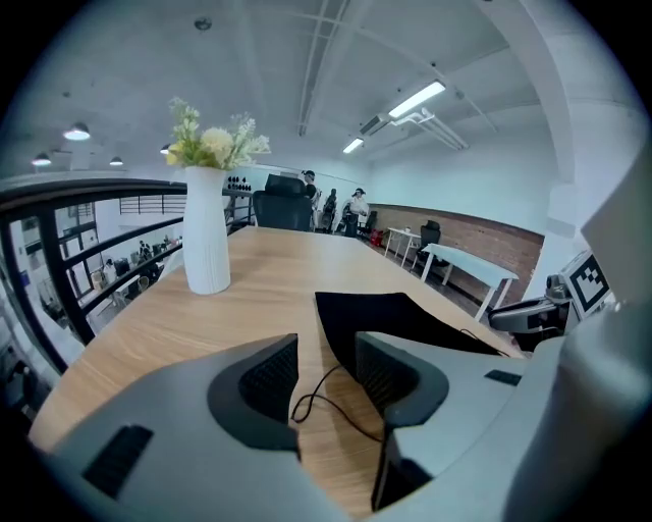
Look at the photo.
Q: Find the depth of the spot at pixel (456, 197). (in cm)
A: about 231.3 centimetres
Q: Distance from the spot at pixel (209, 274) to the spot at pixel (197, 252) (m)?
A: about 0.050 metres
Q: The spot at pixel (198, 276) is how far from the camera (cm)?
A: about 24.5 centimetres
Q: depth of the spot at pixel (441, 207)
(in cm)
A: about 266.7 centimetres
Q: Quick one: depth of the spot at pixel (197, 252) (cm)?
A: about 23.2 centimetres
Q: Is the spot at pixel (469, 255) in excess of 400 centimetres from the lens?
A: no
